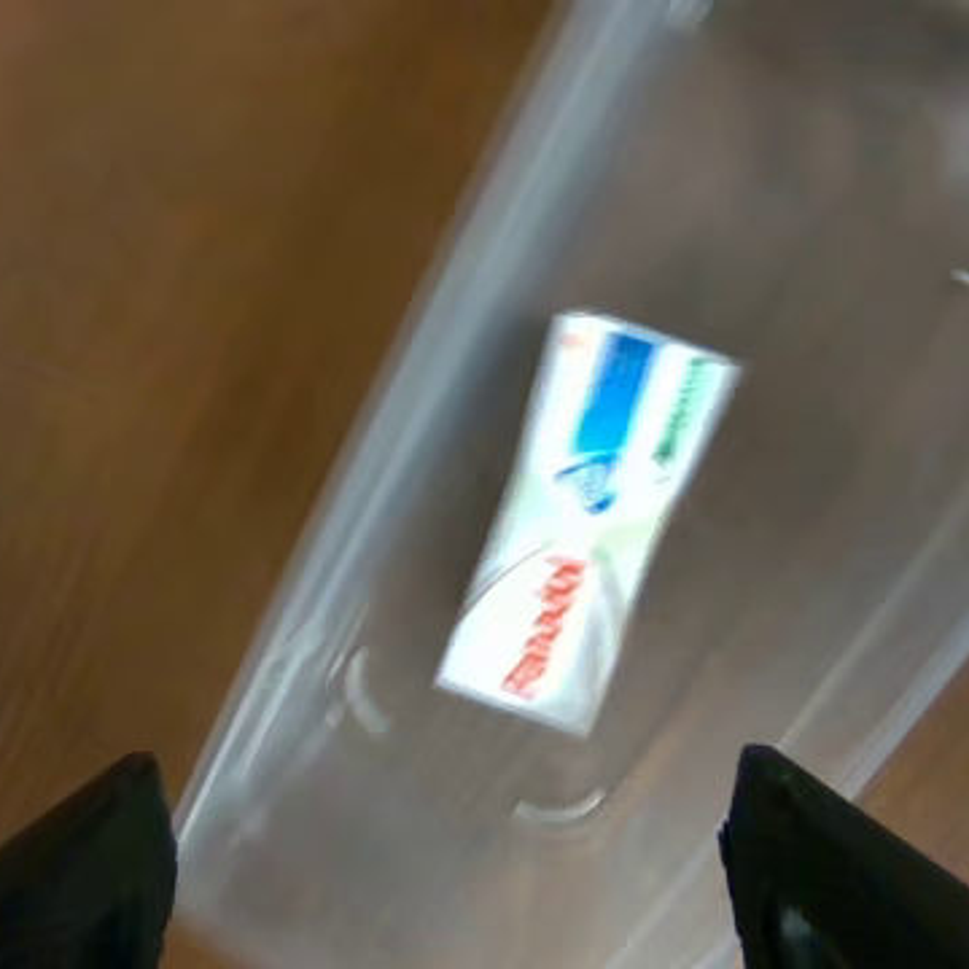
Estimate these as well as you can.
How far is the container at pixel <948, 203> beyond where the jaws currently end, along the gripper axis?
about 18.8 cm
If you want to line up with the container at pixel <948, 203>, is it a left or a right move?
right
